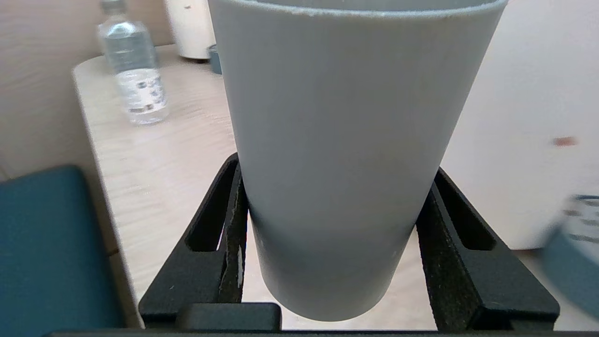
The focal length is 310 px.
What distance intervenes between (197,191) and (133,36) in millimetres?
294

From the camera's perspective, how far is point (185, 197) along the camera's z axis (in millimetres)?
389

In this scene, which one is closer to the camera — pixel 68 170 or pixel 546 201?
pixel 546 201

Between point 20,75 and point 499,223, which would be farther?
point 20,75

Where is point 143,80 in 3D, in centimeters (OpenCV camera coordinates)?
(-27.0, -15.4, 52.0)

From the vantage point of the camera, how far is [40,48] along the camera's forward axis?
81.8 cm

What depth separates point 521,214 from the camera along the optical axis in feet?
0.949

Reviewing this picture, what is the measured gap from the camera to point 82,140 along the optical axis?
987mm

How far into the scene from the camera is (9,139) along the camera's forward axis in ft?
2.888

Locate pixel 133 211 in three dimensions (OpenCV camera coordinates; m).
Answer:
(-0.203, 0.050, 0.367)

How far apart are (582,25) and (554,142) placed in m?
0.089

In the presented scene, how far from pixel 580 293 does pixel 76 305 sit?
801mm

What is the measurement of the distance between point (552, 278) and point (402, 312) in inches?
6.13

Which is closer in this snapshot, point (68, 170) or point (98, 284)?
point (98, 284)

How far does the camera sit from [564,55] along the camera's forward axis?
0.688ft

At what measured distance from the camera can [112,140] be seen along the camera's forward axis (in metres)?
0.505

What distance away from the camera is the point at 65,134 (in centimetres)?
95.4

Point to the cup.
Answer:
[346, 155]
